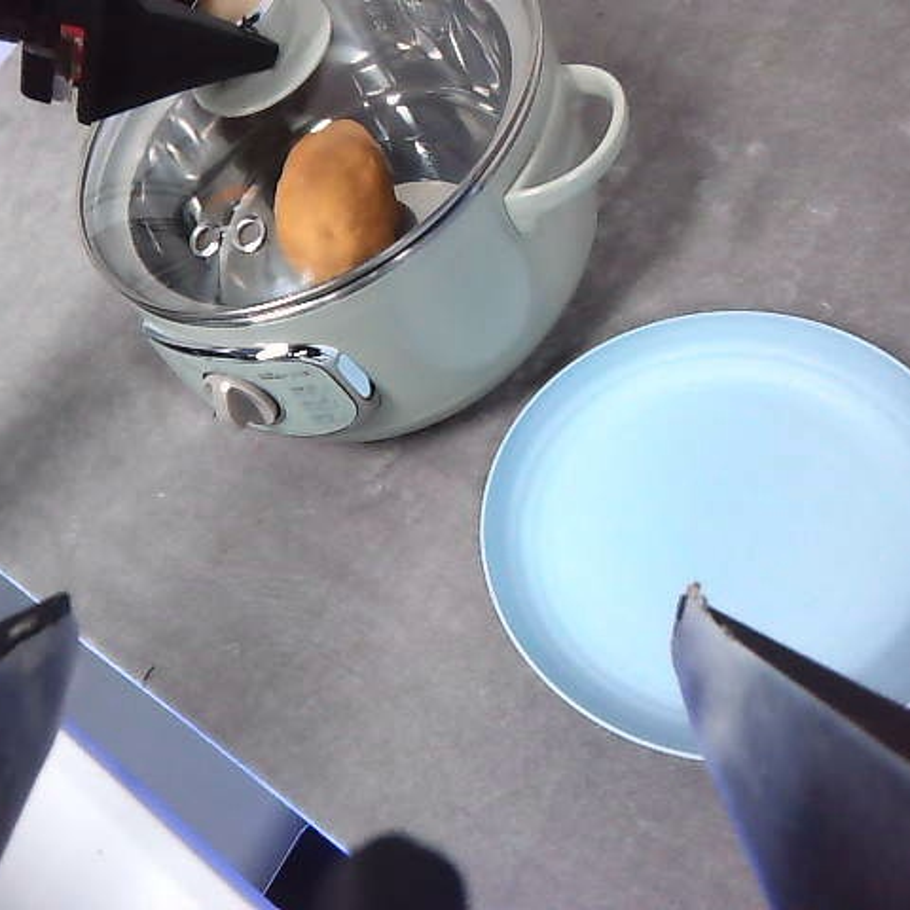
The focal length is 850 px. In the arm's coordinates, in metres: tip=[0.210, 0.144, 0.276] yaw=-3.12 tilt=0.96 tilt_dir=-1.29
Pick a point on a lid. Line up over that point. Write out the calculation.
Lid: at (433, 74)
Spot straight below the gripper: (599, 835)
Error right in the picture ~ -0.027 m
Error up in the picture ~ 0.354 m
Picture right, in the arm's axes = (cos(yaw), sin(yaw)) = (cos(-3.12), sin(-3.12)) = (-1.000, -0.022)
Picture up, in the arm's axes = (-sin(yaw), cos(yaw)) = (0.022, -1.000)
Move = error right * picture right + error up * picture up = -0.027 * (-1.000, -0.022) + 0.354 * (0.022, -1.000) = (0.035, -0.353) m
Target = tip + move = (0.210, 0.144) + (0.035, -0.353) = (0.245, -0.209) m
Length of the move = sqrt(0.035**2 + (-0.353)**2) = 0.355 m
Lined up to begin with (within 0.02 m)? 0.355 >= 0.02, so no
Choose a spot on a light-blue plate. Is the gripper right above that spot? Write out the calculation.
Light-blue plate: at (757, 455)
Spot straight below the gripper: (599, 835)
Error right in the picture ~ 0.091 m
Error up in the picture ~ 0.152 m
Picture right, in the arm's axes = (cos(yaw), sin(yaw)) = (cos(-3.12), sin(-3.12)) = (-1.000, -0.022)
Picture up, in the arm's axes = (-sin(yaw), cos(yaw)) = (0.022, -1.000)
Move = error right * picture right + error up * picture up = 0.091 * (-1.000, -0.022) + 0.152 * (0.022, -1.000) = (-0.088, -0.154) m
Target = tip + move = (0.210, 0.144) + (-0.088, -0.154) = (0.122, -0.010) m
Length of the move = sqrt((-0.088)**2 + (-0.154)**2) = 0.177 m
Lined up (within 0.02 m)? 0.177 >= 0.02, so no
